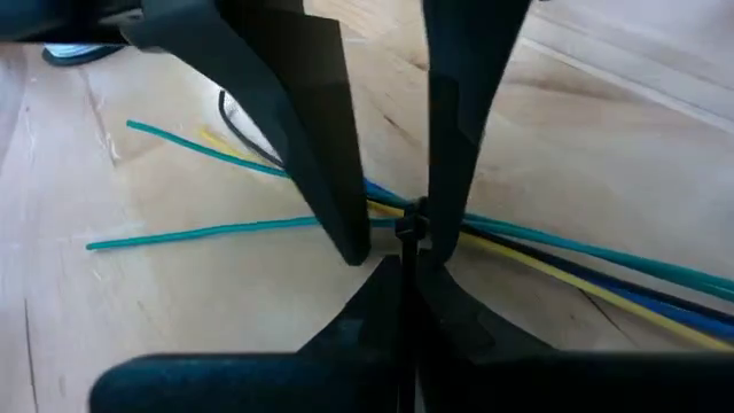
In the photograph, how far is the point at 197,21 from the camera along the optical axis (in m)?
0.075

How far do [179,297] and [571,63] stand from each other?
0.537ft

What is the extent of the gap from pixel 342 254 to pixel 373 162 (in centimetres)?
3.9

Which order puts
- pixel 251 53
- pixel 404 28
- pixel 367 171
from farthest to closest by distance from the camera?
pixel 404 28 → pixel 367 171 → pixel 251 53

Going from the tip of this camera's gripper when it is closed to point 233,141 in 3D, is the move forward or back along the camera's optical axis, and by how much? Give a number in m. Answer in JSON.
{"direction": "forward", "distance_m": 0.040}

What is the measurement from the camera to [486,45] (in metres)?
0.070

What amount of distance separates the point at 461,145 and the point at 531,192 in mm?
44

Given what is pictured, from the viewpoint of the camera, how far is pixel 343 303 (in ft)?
0.331

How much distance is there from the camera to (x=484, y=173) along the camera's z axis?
120 mm

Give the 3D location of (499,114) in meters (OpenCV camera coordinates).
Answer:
(0.047, -0.035, 0.135)

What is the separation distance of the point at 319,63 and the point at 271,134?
27mm

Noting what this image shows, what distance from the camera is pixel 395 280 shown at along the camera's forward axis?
8.9 centimetres

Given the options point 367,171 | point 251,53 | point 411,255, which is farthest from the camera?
point 367,171

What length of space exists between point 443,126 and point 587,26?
125 millimetres

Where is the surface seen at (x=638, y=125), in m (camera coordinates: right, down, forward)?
(0.090, -0.028, 0.123)

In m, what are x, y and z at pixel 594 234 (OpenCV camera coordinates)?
(0.063, 0.007, 0.103)

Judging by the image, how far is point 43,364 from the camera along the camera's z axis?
102 mm

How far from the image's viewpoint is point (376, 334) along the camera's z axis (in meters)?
0.063

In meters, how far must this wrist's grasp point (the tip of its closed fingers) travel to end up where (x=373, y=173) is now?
0.038

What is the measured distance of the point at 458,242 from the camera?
10.5 centimetres

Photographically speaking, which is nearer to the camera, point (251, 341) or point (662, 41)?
point (251, 341)

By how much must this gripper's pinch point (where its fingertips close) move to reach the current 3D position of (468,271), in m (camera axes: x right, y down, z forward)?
(0.016, -0.003, -0.011)

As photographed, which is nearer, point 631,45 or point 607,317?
point 607,317

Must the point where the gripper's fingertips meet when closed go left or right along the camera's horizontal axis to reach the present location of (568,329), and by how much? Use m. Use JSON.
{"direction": "right", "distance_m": 0.037}

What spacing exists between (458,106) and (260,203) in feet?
0.253

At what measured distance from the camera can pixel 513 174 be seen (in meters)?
0.118

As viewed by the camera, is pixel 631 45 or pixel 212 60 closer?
pixel 212 60
